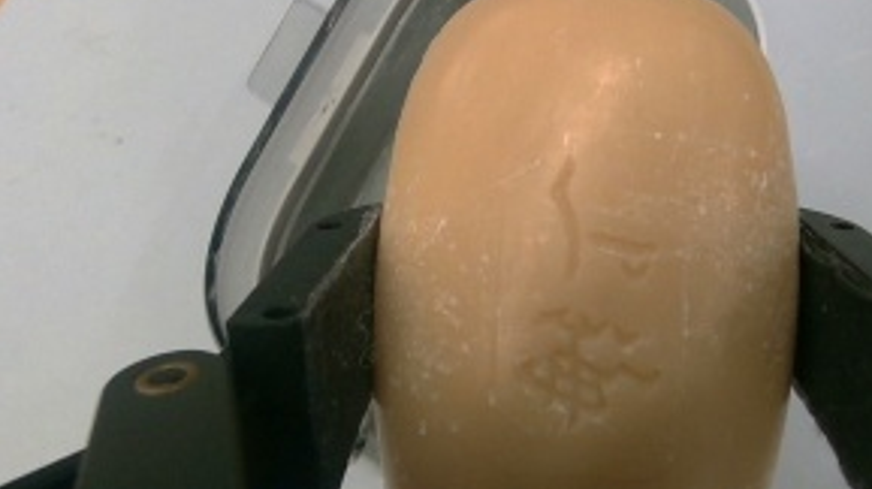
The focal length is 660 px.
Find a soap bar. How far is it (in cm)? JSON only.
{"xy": [586, 249], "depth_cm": 7.8}
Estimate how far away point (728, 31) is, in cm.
9.4
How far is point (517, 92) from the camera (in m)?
0.084
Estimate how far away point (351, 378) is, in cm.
8.6
